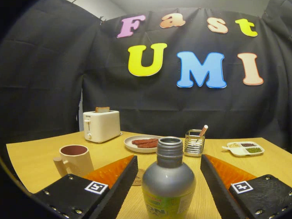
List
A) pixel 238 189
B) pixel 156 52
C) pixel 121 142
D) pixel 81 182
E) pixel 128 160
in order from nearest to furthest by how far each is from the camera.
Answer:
pixel 238 189, pixel 81 182, pixel 128 160, pixel 121 142, pixel 156 52

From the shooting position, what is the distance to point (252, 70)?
23.09 inches

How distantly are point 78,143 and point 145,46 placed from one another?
0.865 meters

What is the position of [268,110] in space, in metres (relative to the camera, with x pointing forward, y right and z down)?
(0.536, 0.793, 0.011)

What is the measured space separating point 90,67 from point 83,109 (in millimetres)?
442

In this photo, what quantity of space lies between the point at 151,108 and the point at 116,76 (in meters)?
0.407

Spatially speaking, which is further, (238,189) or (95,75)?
(95,75)

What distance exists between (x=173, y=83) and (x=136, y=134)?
1.414ft

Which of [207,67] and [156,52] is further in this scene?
[156,52]

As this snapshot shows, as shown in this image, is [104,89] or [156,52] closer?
[156,52]

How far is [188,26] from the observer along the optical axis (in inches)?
29.80

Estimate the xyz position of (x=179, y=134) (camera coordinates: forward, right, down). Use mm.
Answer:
(760, 207, 178)

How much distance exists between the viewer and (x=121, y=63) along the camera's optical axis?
0.924 metres

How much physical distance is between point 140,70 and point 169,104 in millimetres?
348

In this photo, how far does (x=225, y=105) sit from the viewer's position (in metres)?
0.660

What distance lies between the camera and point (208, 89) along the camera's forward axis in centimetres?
70.0

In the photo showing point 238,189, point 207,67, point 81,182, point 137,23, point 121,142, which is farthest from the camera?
point 137,23

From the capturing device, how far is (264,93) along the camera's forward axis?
0.550 metres

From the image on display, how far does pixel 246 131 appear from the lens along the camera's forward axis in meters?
0.603

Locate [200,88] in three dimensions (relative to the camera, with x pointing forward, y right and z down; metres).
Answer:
(0.719, 0.329, -0.148)

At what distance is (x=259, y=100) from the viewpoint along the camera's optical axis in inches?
22.33

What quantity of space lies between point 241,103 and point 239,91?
0.092 metres

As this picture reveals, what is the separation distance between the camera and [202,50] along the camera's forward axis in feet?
2.349
